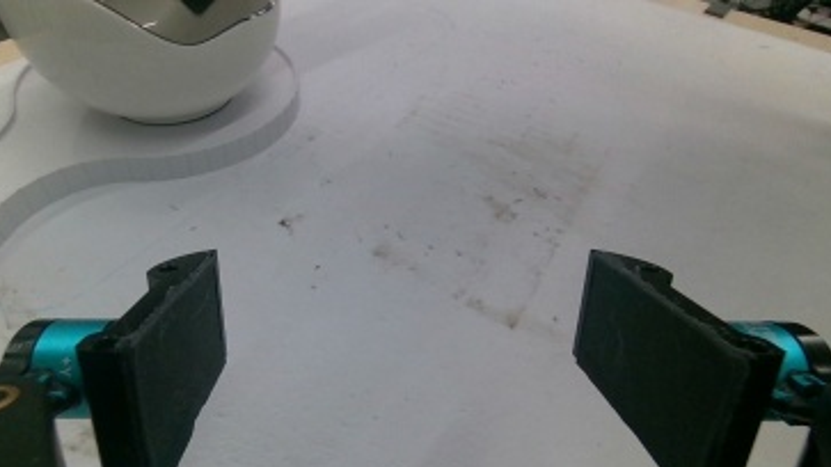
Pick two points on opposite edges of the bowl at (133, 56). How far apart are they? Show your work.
Physical span ≈ 11.1 cm
Opposite edges: (30, 61), (264, 61)
Span in the image = 264 − 30 = 234 px
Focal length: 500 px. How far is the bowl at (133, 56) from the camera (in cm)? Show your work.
Distance = focal length × physical span / span in the image = 500 × 11.1 / 234 = 23.7 cm
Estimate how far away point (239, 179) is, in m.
0.273
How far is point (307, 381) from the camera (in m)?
0.197
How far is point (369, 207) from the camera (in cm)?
26.6
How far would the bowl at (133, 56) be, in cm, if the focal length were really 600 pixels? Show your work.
Distance = focal length × physical span / span in the image = 600 × 11.1 / 234 = 28.5 cm
